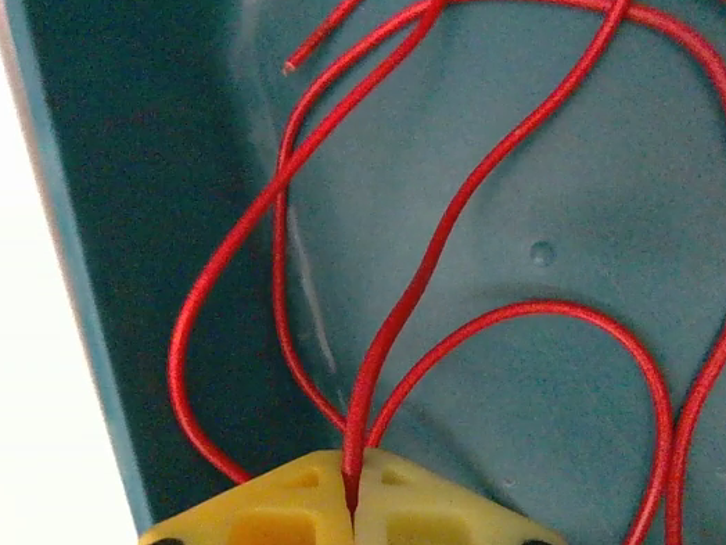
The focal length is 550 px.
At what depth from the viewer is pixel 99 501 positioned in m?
0.196

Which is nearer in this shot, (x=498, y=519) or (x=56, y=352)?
(x=498, y=519)

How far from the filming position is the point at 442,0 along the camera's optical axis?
0.133m

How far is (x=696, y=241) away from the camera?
12.1 cm

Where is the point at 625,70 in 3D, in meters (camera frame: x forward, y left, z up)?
(0.124, -0.059, 0.045)

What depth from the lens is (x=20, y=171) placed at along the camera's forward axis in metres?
0.199

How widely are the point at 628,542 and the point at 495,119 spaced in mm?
106

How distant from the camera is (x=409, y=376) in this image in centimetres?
14.3

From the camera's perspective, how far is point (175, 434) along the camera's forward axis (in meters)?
0.115

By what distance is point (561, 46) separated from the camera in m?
0.128

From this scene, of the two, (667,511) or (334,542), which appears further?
(667,511)

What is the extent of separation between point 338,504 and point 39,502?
7.68 inches

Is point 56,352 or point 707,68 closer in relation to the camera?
point 707,68

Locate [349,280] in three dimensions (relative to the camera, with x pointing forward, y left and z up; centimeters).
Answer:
(15.2, 0.4, -0.2)

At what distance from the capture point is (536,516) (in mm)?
137

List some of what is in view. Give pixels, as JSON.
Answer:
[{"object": "red cable", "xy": [453, 211]}]

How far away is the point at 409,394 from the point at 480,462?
0.082 ft

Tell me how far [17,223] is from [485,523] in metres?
0.205
